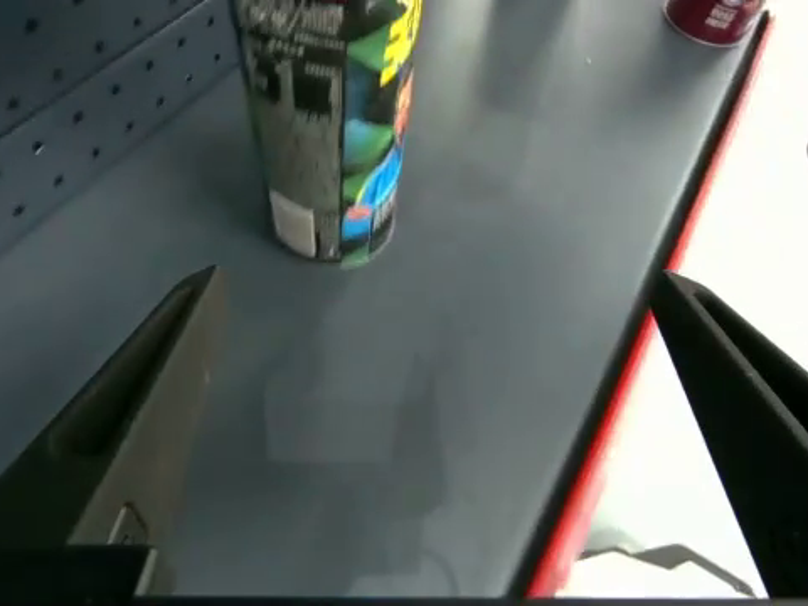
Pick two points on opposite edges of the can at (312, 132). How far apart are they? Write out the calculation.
Real size ≈ 6.4 cm
Opposite edges: (255, 132), (406, 132)
Size in the image = 406 - 255 = 151 px
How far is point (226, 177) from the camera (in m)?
0.313
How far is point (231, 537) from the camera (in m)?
0.222
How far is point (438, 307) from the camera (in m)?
0.283
